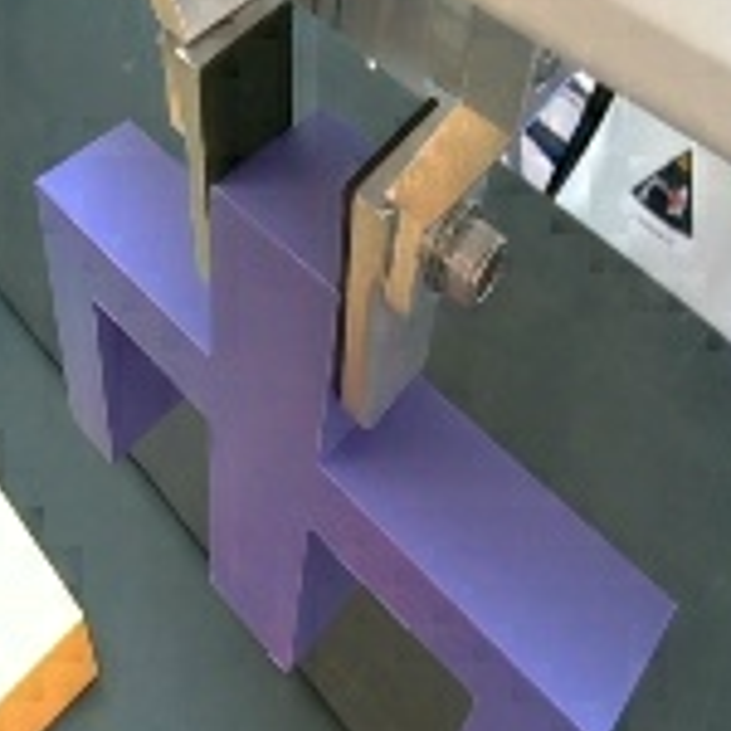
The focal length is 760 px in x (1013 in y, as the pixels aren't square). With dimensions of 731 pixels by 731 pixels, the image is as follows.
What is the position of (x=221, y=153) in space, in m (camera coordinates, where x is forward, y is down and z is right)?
(0.140, -0.029, -0.027)

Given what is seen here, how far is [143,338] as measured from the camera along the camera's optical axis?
17.9 cm

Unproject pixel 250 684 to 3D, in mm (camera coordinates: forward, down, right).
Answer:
(383, 125, -59)

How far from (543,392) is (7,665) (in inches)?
9.92

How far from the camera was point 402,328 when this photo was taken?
0.443 feet

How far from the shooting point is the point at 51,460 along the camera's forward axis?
0.43 meters

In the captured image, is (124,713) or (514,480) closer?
(514,480)

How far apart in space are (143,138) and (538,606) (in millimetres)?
134

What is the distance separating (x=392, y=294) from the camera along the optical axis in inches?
4.80

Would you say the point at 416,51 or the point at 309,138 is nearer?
the point at 309,138

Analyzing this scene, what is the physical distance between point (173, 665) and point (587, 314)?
23.8 cm

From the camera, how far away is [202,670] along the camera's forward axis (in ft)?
1.25

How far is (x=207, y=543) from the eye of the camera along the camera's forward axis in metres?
0.41

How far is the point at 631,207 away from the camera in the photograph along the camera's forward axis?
442 millimetres

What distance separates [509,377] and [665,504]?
0.241 feet

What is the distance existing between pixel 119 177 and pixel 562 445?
21.5 cm

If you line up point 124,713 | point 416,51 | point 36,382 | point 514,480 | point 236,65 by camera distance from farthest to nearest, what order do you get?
point 416,51 → point 36,382 → point 124,713 → point 514,480 → point 236,65

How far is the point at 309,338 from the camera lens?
0.14m

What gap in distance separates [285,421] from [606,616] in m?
0.07

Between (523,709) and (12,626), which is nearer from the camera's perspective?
(523,709)

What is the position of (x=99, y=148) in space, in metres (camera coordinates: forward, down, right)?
(0.196, -0.043, -0.070)

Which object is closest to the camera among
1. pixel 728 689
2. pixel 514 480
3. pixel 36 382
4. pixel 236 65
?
pixel 236 65

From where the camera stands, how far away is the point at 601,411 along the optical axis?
0.33 metres
